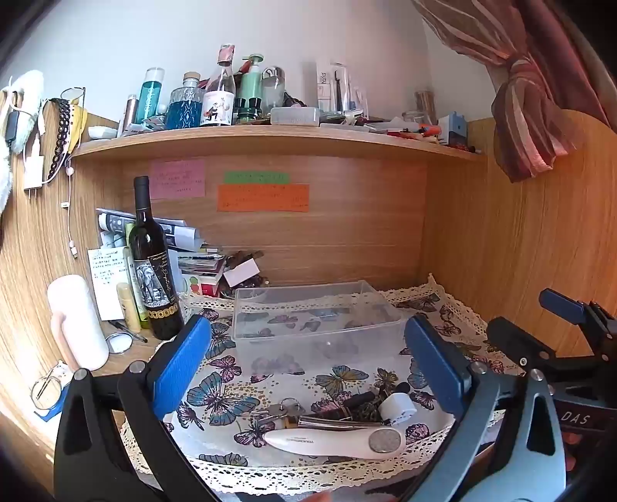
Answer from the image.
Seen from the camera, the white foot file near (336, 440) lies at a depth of 17.8 cm.
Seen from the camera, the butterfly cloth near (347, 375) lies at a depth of 30.9 cm.
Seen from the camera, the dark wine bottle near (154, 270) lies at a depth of 32.5 cm.
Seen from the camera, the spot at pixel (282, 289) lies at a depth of 43.6 cm.
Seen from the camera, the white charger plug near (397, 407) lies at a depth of 21.2 cm.
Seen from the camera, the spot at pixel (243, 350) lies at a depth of 28.2 cm.
